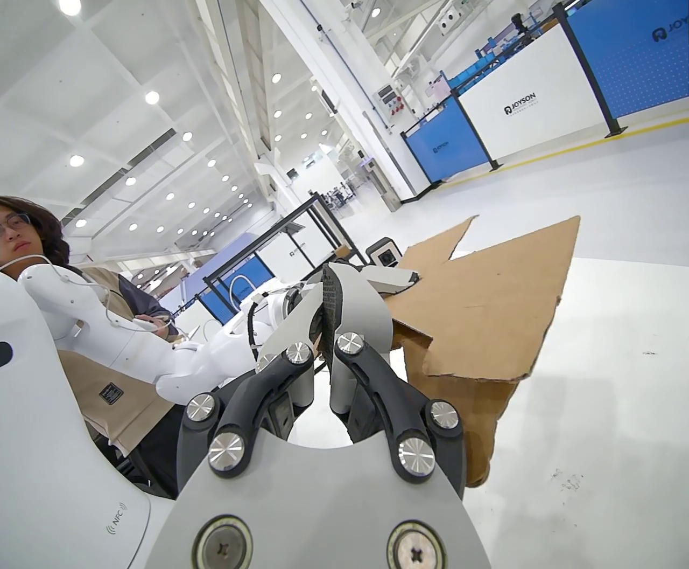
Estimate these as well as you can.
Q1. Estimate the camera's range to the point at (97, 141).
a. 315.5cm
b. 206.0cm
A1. a

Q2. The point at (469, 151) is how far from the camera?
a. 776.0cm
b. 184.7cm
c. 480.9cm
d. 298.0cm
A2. d

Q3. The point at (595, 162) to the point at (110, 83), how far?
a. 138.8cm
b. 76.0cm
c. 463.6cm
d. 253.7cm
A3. c

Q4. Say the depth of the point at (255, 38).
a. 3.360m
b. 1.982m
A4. a

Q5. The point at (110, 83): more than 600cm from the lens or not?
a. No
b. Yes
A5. a

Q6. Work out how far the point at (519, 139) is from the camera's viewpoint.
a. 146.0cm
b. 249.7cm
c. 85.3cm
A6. b

